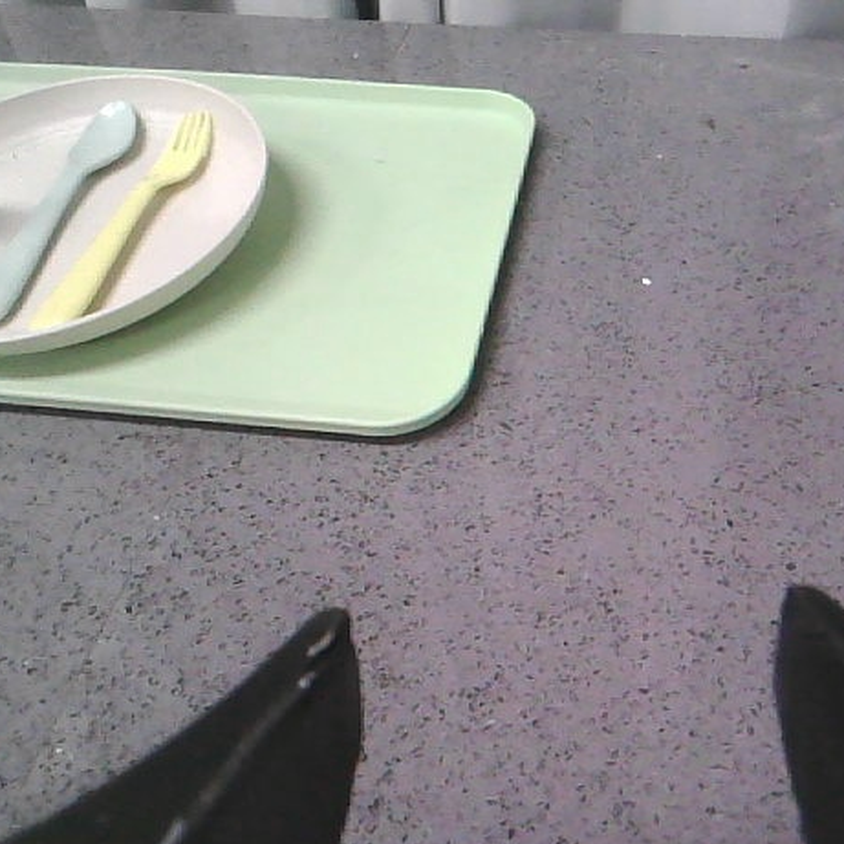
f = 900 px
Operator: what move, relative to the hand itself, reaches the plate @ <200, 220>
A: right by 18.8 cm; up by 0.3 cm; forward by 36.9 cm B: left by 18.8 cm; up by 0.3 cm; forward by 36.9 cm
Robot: B
